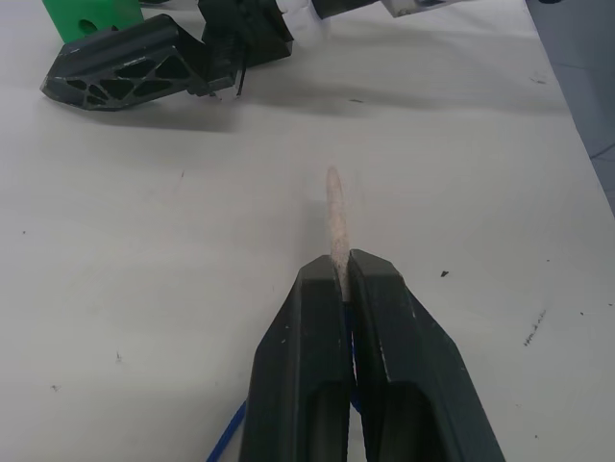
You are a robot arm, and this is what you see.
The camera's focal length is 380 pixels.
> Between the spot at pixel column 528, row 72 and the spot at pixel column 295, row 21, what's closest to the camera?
The spot at pixel column 295, row 21.
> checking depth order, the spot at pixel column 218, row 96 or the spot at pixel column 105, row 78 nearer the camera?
The spot at pixel column 105, row 78.
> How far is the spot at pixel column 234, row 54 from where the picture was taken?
15.5 cm.
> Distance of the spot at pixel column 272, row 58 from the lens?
17.7 cm.
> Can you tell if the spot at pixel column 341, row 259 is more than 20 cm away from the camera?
No.
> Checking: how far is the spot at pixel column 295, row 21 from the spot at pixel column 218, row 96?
4.7 cm.
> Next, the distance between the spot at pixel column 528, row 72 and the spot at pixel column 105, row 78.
20.8 cm.
